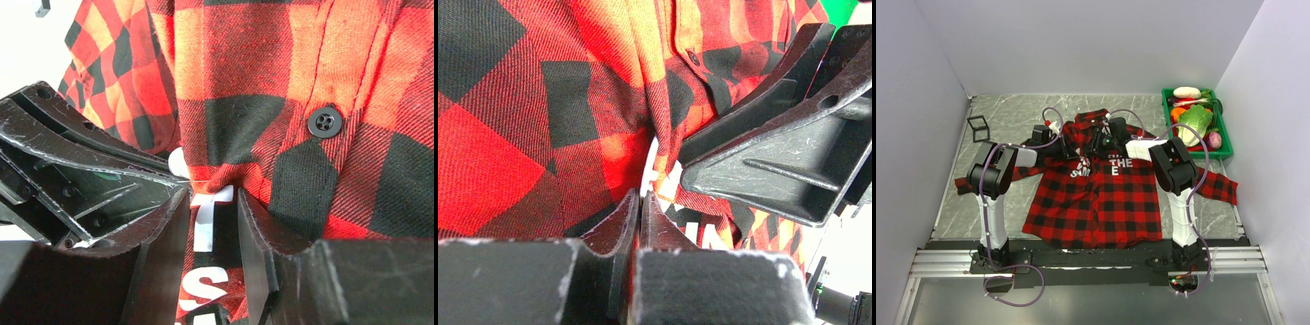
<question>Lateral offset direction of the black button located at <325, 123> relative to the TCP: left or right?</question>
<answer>Right</answer>
